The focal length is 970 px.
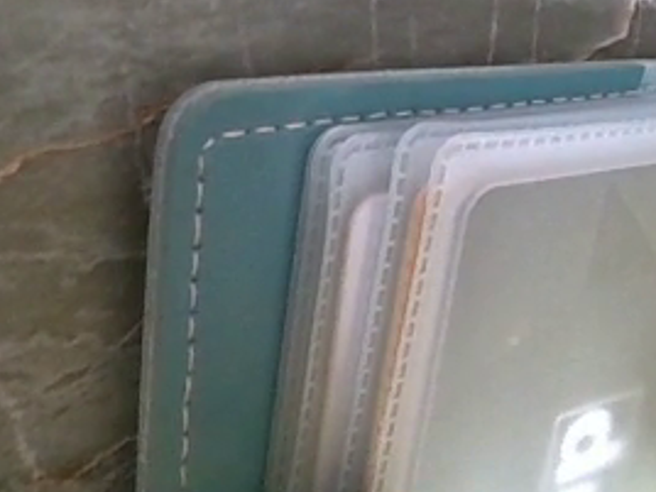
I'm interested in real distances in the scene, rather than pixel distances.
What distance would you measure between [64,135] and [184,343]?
0.020 metres

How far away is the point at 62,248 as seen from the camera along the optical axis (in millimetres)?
78

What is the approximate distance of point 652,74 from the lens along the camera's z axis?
110 millimetres

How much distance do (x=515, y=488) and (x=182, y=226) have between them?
1.95 inches

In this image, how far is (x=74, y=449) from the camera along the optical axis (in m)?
0.087

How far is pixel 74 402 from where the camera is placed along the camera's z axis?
85 millimetres

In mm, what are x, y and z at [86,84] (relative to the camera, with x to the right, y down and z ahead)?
(-19, -12, 73)

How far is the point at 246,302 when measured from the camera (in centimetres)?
8.3

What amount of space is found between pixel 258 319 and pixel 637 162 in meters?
0.042

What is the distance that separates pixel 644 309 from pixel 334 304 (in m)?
0.041

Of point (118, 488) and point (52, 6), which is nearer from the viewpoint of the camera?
point (52, 6)

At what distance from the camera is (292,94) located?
0.079 meters

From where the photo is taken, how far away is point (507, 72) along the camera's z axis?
0.095m

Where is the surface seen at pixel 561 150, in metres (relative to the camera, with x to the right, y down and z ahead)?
(0.022, -0.009, 0.089)

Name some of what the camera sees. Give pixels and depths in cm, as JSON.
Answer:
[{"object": "pale grey credit card", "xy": [583, 309], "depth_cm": 10.0}]

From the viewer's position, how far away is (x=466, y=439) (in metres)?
0.096
